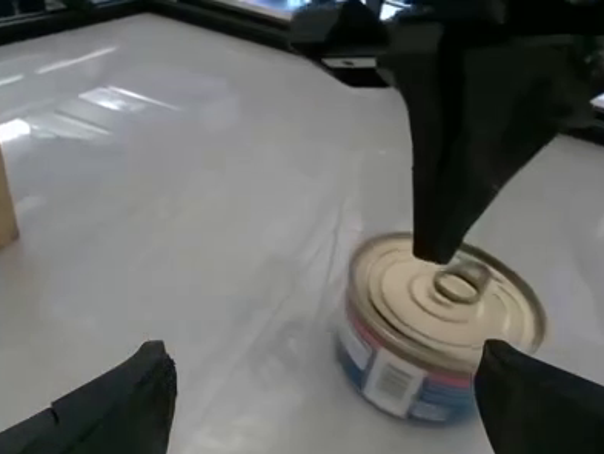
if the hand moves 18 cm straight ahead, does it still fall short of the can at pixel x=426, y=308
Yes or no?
no

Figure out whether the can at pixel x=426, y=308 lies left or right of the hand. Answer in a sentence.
To reach the can at pixel x=426, y=308, the hand has to go right.

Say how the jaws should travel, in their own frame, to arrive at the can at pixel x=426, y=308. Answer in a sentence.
The fingertips will meet the can at pixel x=426, y=308 after a gripper-frame move of 5.3 cm to the right, 2.9 cm down and 10.3 cm forward.

